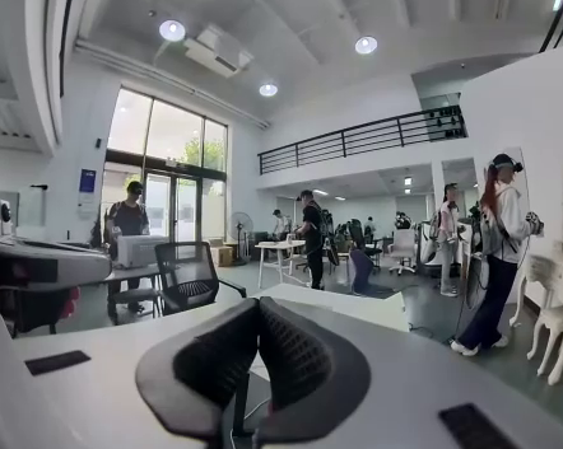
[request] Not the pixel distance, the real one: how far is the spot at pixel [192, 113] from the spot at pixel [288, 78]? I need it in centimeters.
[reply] ~348.1 centimeters
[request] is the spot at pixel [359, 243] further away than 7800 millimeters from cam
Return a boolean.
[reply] false
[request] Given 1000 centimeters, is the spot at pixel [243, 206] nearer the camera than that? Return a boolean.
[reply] true
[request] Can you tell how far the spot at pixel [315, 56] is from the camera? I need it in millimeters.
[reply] ~4796 millimeters
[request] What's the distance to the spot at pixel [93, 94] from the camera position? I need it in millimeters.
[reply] ~2589 millimeters
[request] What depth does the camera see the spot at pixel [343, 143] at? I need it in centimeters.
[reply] ~539.4 centimeters
